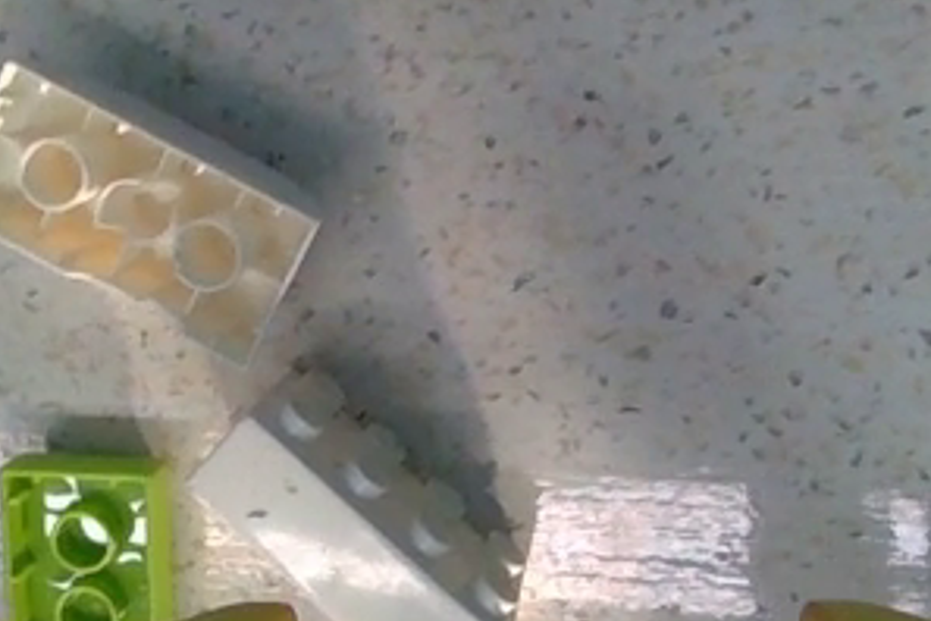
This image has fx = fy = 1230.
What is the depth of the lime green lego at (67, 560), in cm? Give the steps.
Real size ≈ 3.4 cm
Opposite edges: (8, 565), (170, 553)
Size in the image = √((170 − 8)² + (565 − 553)²) = 162 px
Depth = focal length × real size / size in the image = 1230 × 3.4 / 162 = 25.8 cm
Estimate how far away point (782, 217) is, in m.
0.235
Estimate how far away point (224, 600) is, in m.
0.258
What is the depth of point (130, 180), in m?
0.223
